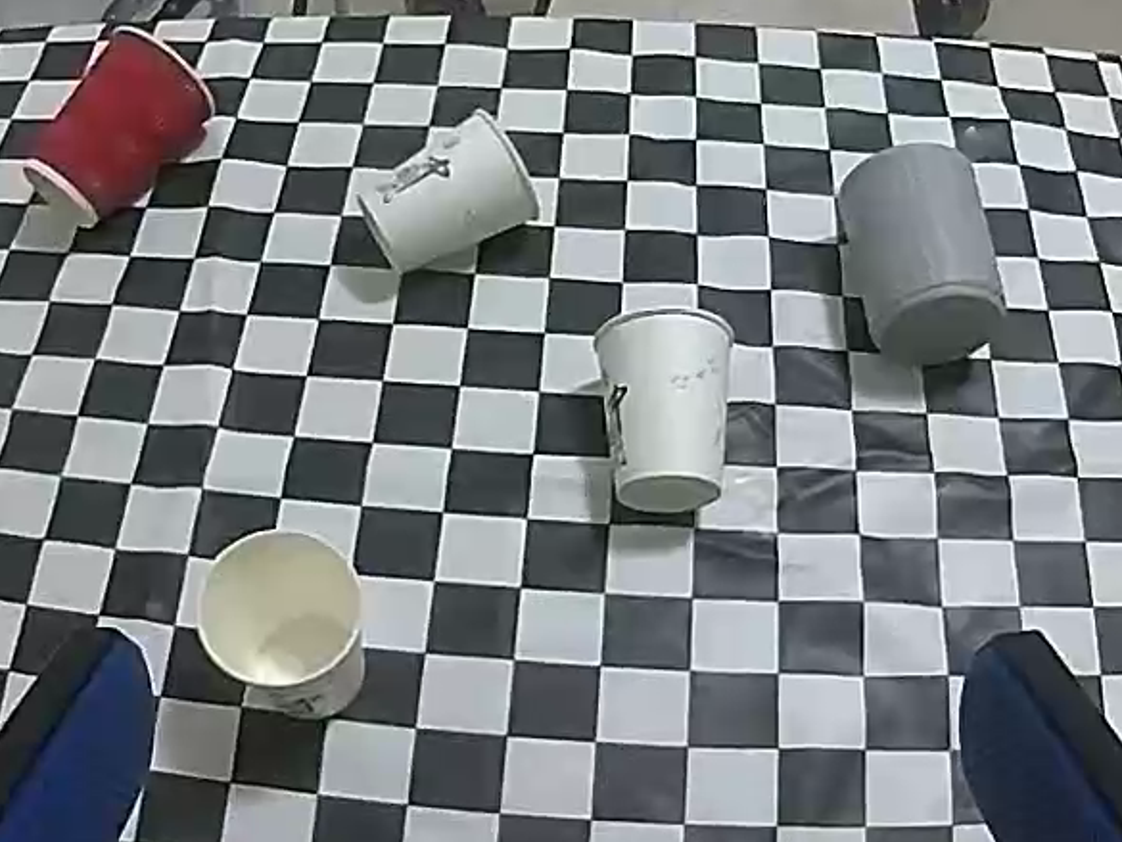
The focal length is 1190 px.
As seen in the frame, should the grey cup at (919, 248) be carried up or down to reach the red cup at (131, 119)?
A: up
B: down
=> A
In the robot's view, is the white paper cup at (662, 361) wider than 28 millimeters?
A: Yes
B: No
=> A
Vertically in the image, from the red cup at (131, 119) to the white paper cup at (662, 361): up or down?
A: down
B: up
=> A
